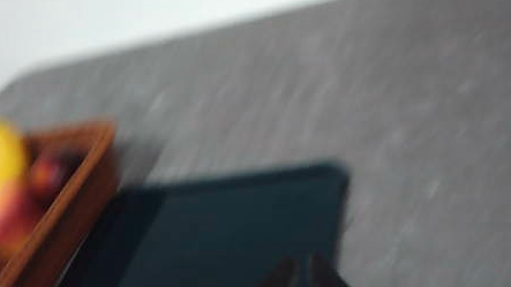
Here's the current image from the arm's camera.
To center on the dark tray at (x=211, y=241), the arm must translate left.
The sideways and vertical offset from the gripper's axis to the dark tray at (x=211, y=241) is 79 millimetres to the left and 174 millimetres down.
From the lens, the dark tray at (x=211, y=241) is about 463 millimetres away.
